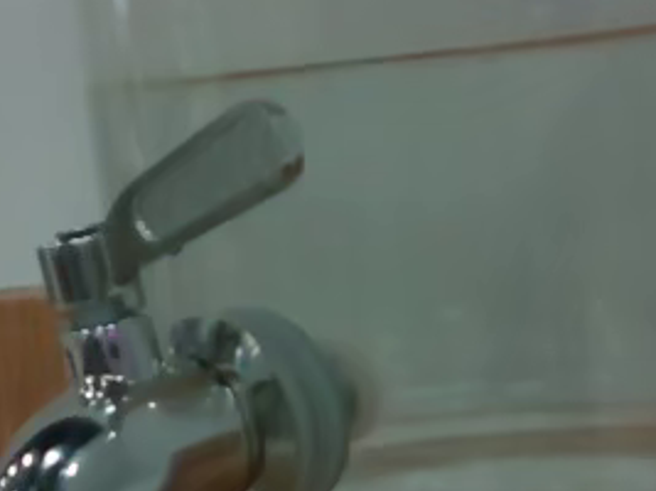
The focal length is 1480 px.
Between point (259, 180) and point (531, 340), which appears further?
point (531, 340)

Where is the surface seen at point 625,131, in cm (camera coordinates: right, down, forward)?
(4.2, -1.6, 21.4)

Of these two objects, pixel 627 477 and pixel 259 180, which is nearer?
pixel 259 180

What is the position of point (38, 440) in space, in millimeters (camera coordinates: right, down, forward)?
(-40, 27, 203)

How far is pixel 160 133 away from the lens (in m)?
0.228

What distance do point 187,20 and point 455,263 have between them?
0.054 m

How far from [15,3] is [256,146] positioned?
36.7cm

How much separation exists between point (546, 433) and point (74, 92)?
32.6 centimetres

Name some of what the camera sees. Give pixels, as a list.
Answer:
- clear glass jar (551,116)

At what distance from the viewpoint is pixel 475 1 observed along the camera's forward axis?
20.9 cm

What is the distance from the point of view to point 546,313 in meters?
0.219

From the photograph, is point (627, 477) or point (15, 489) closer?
point (15, 489)

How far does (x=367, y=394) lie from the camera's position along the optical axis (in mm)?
225

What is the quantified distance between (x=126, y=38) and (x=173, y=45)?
0.012 meters

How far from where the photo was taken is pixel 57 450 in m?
0.202

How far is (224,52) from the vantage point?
0.718 ft

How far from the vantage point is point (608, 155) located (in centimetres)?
21.4

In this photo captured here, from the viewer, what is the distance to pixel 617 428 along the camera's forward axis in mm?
221
